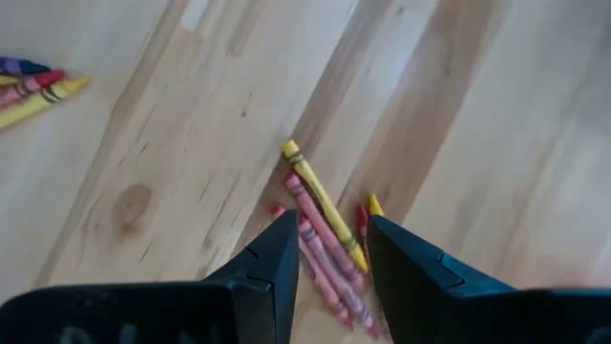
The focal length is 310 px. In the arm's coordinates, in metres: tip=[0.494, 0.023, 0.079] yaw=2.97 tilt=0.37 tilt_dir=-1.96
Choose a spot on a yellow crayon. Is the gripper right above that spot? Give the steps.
Yellow crayon: at (291, 152)
Spot straight below the gripper: (316, 203)
Gap right in the image ≈ -0.015 m
Gap up in the image ≈ 0.031 m
Image right, in the arm's axes = (cos(yaw), sin(yaw)) = (cos(2.97), sin(2.97)) = (-0.985, 0.171)
Image up, in the arm's axes = (-sin(yaw), cos(yaw)) = (-0.171, -0.985)
Move = gap right * image right + gap up * image up = -0.015 * (-0.985, 0.171) + 0.031 * (-0.171, -0.985) = (0.009, -0.033) m
New position = tip + move = (0.494, 0.023) + (0.009, -0.033) = (0.503, -0.010) m
Distance to move = sqrt(0.009^2 + (-0.033)^2) = 0.034 m
Lined up (within 0.02 m)? 0.034 >= 0.02, so no
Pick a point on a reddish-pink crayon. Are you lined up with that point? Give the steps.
Reddish-pink crayon: at (293, 184)
Spot straight below the gripper: (316, 203)
Gap right in the image ≈ -0.014 m
Gap up in the image ≈ 0.012 m
Image right, in the arm's axes = (cos(yaw), sin(yaw)) = (cos(2.97), sin(2.97)) = (-0.985, 0.171)
Image up, in the arm's axes = (-sin(yaw), cos(yaw)) = (-0.171, -0.985)
Move = gap right * image right + gap up * image up = -0.014 * (-0.985, 0.171) + 0.012 * (-0.171, -0.985) = (0.012, -0.014) m
New position = tip + move = (0.494, 0.023) + (0.012, -0.014) = (0.506, 0.009) m
Distance to move = sqrt(0.012^2 + (-0.014)^2) = 0.018 m
Lined up (within 0.02 m)? 0.018 < 0.02, so yes
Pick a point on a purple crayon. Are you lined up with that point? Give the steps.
Purple crayon: at (15, 67)
Spot straight below the gripper: (316, 203)
Gap right in the image ≈ -0.166 m
Gap up in the image ≈ 0.075 m
Image right, in the arm's axes = (cos(yaw), sin(yaw)) = (cos(2.97), sin(2.97)) = (-0.985, 0.171)
Image up, in the arm's axes = (-sin(yaw), cos(yaw)) = (-0.171, -0.985)
Move = gap right * image right + gap up * image up = -0.166 * (-0.985, 0.171) + 0.075 * (-0.171, -0.985) = (0.151, -0.102) m
New position = tip + move = (0.494, 0.023) + (0.151, -0.102) = (0.645, -0.079) m
Distance to move = sqrt(0.151^2 + (-0.102)^2) = 0.182 m
Lined up (within 0.02 m)? 0.182 >= 0.02, so no
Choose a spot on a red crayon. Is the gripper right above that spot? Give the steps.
Red crayon: at (39, 81)
Spot straight below the gripper: (316, 203)
Gap right in the image ≈ -0.155 m
Gap up in the image ≈ 0.069 m
Image right, in the arm's axes = (cos(yaw), sin(yaw)) = (cos(2.97), sin(2.97)) = (-0.985, 0.171)
Image up, in the arm's axes = (-sin(yaw), cos(yaw)) = (-0.171, -0.985)
Move = gap right * image right + gap up * image up = -0.155 * (-0.985, 0.171) + 0.069 * (-0.171, -0.985) = (0.141, -0.094) m
New position = tip + move = (0.494, 0.023) + (0.141, -0.094) = (0.635, -0.071) m
Distance to move = sqrt(0.141^2 + (-0.094)^2) = 0.169 m
Lined up (within 0.02 m)? 0.169 >= 0.02, so no
